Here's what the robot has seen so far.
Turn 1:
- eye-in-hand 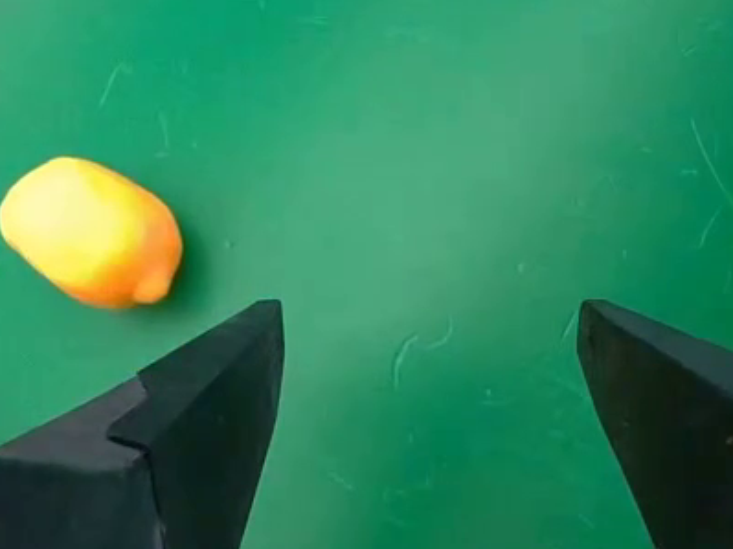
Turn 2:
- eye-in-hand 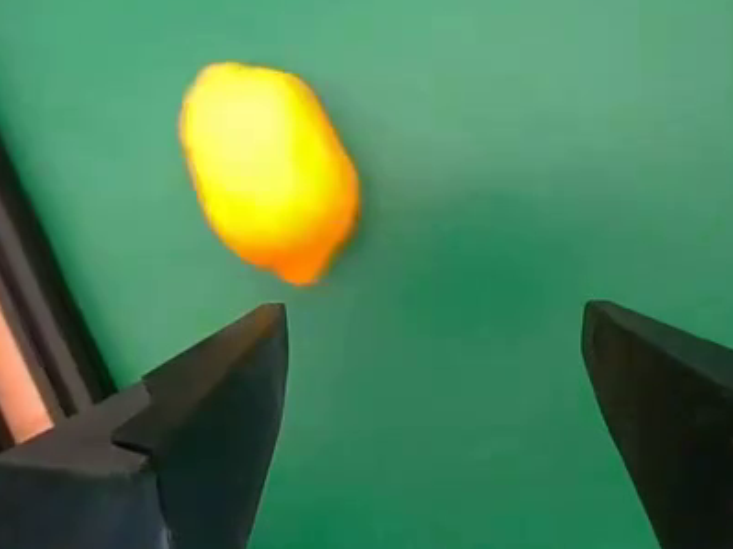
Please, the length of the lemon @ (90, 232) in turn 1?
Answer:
7.1 cm
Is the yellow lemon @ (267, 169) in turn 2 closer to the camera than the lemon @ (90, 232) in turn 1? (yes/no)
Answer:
Yes
